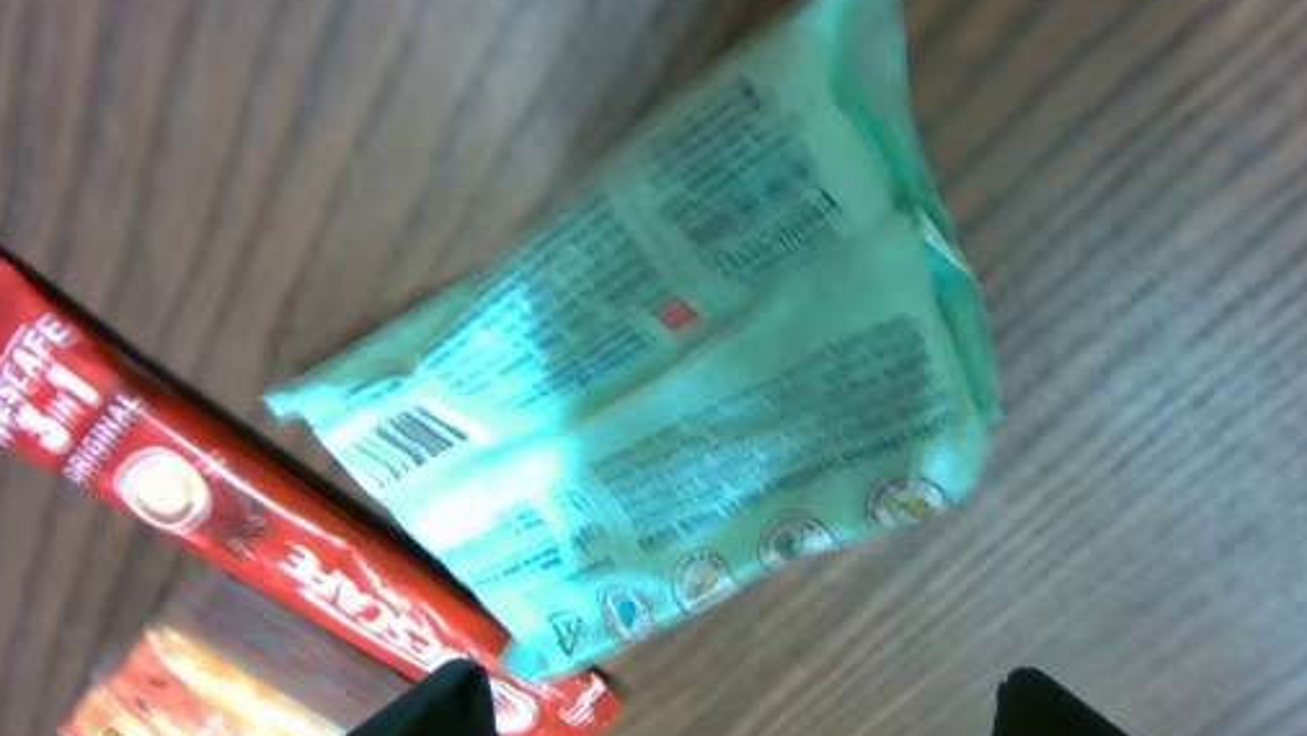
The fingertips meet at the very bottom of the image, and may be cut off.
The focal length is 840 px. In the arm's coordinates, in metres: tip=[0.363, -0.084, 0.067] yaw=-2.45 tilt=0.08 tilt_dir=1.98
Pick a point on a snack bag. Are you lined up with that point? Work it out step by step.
Snack bag: at (683, 404)
Where the gripper would land: (759, 494)
Offset right in the picture ≈ -0.012 m
Offset up in the picture ≈ 0.012 m
Picture right, in the arm's axes = (cos(yaw), sin(yaw)) = (cos(-2.45), sin(-2.45)) = (-0.770, -0.638)
Picture up, in the arm's axes = (-sin(yaw), cos(yaw)) = (0.638, -0.770)
Move = offset right * picture right + offset up * picture up = -0.012 * (-0.770, -0.638) + 0.012 * (0.638, -0.770) = (0.017, -0.002) m
Goal = tip + move = (0.363, -0.084) + (0.017, -0.002) = (0.380, -0.086) m
Distance to move = sqrt(0.017^2 + (-0.002)^2) = 0.017 m
Lined up (within 0.02 m)? 0.017 < 0.02, so yes
